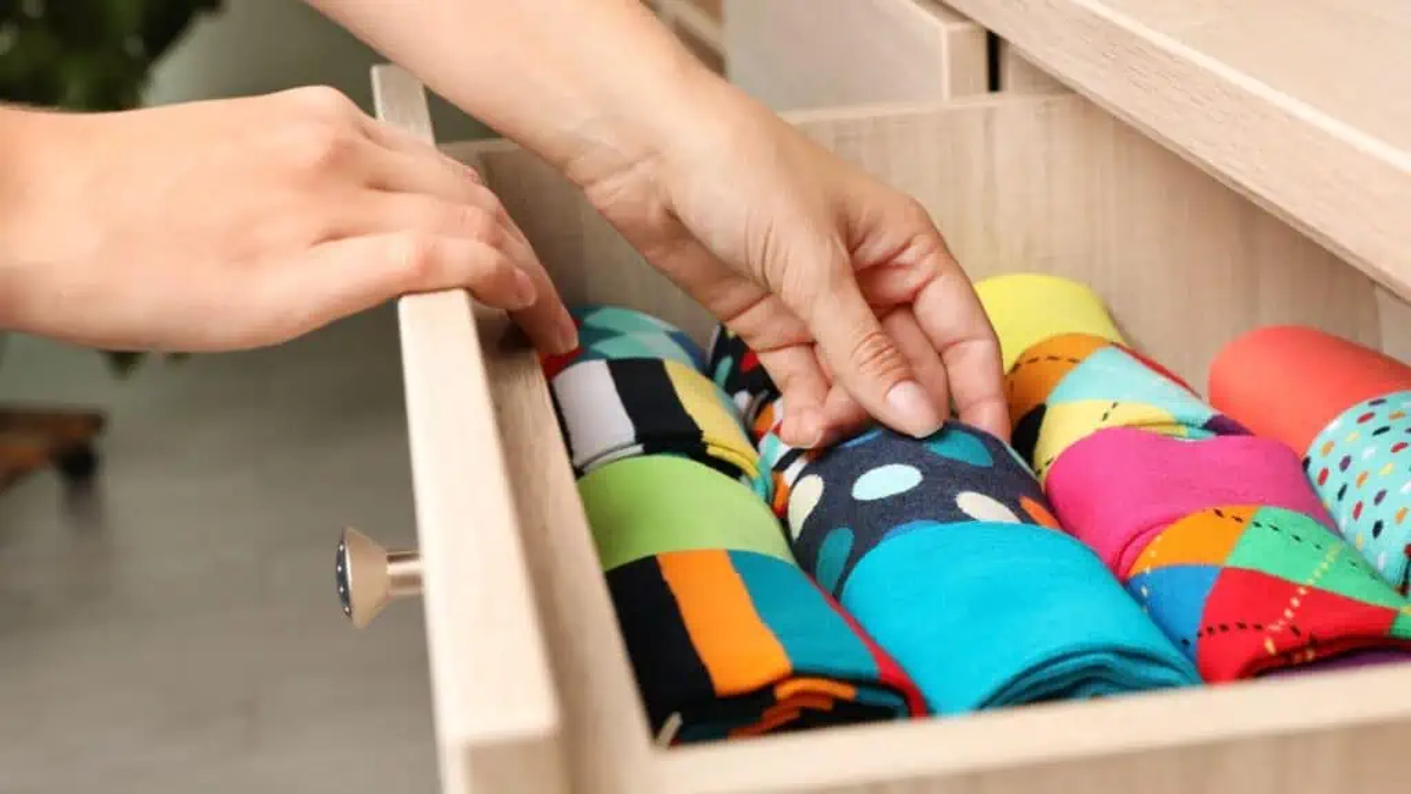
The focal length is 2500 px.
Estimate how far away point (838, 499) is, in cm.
76.6
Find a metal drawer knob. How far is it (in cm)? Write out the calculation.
Pixel: (372, 575)
Endpoints: (338, 574), (420, 578)
Size in the image = sqrt((420 - 338)**2 + (578 - 574)**2) = 82 px
Physical size ~ 2.3 cm
Depth = focal length * physical size / size in the image = 2500 * 2.3 / 82 = 70.1 cm
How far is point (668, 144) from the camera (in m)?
0.84
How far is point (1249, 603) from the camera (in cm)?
68.8
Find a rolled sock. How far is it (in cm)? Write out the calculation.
Pixel: (972, 575)
Endpoints: (805, 467), (1191, 683)
Size in the image = sqrt((1191 - 805)**2 + (683 - 467)**2) = 442 px
Physical size ~ 12.3 cm
Depth = focal length * physical size / size in the image = 2500 * 12.3 / 442 = 69.6 cm
